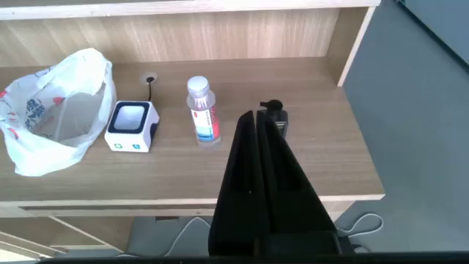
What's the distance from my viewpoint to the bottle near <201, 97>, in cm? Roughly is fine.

45cm

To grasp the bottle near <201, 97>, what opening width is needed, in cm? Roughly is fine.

5cm

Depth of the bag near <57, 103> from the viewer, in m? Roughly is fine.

0.68m

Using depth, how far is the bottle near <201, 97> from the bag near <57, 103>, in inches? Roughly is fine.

20in

